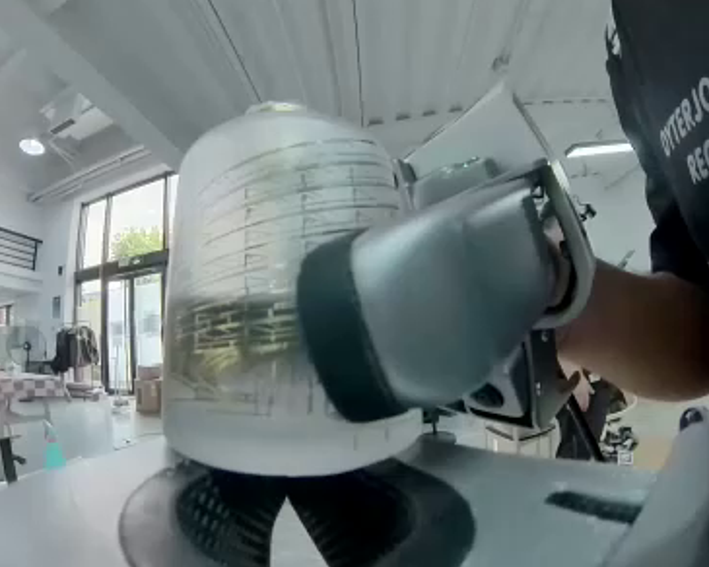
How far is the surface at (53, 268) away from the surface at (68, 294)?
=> Approx. 86 centimetres
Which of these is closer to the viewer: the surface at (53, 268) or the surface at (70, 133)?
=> The surface at (70, 133)
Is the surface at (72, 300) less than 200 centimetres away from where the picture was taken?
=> No
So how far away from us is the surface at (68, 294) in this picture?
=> Approx. 446 centimetres
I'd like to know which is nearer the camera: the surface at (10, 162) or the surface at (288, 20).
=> The surface at (288, 20)
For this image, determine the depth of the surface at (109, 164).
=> Approx. 434 centimetres
